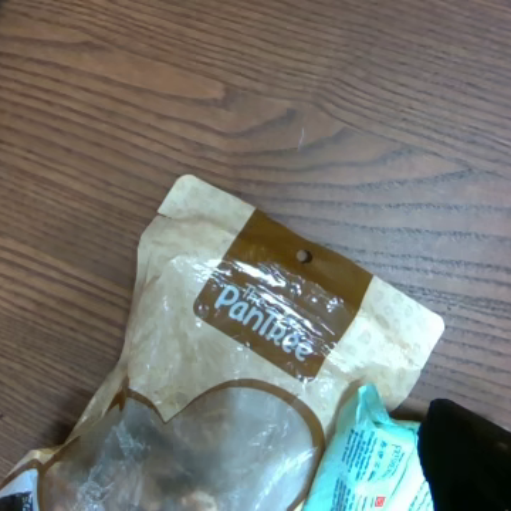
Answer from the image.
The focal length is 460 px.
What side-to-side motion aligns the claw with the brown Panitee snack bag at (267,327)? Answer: Right by 0.035 metres.
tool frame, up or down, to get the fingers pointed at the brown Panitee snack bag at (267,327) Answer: Down.
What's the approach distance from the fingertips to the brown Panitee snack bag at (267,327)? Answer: 0.116 metres.
